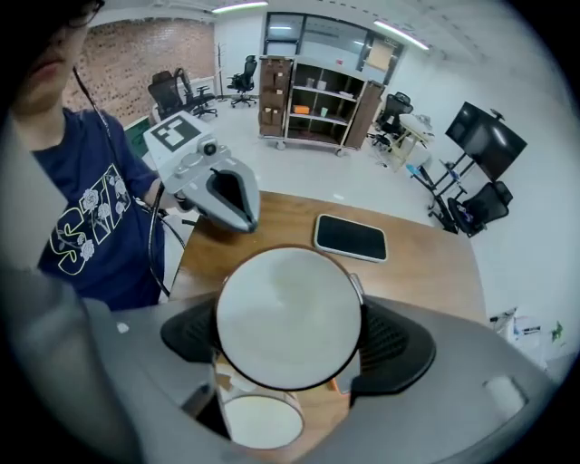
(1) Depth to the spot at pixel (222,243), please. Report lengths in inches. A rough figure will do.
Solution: roughly 9 in
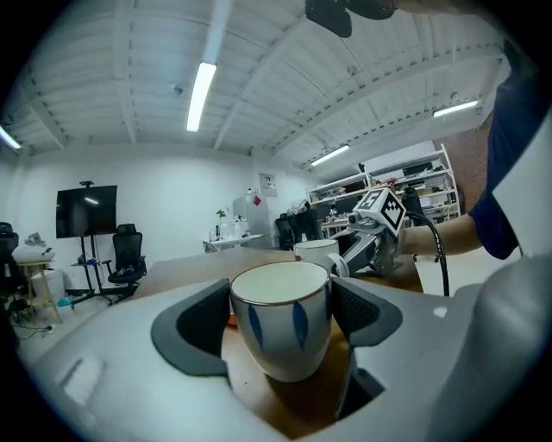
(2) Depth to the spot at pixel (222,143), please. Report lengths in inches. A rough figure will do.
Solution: roughly 113 in
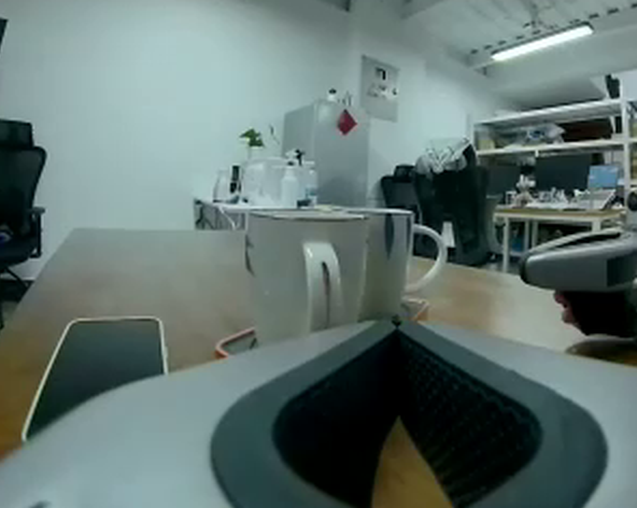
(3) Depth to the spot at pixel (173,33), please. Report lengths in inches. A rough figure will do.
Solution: roughly 86 in
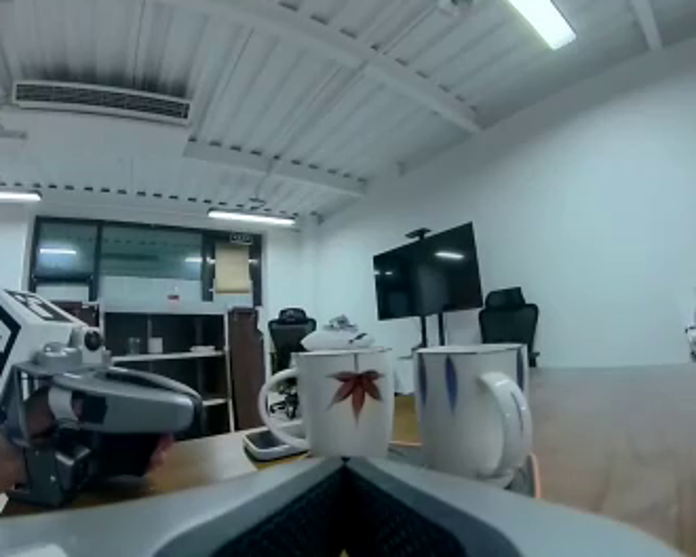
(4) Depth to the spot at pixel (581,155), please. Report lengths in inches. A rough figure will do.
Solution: roughly 87 in
